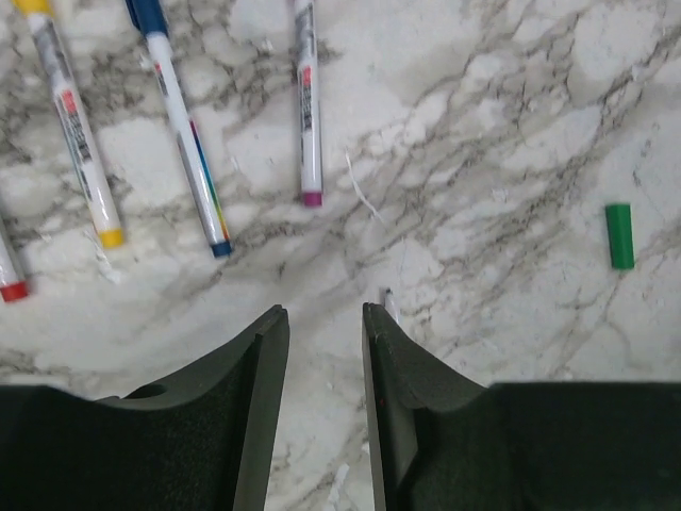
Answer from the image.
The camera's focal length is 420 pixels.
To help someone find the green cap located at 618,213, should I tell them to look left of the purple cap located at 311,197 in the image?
No
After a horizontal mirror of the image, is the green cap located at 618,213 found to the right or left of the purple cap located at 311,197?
Left
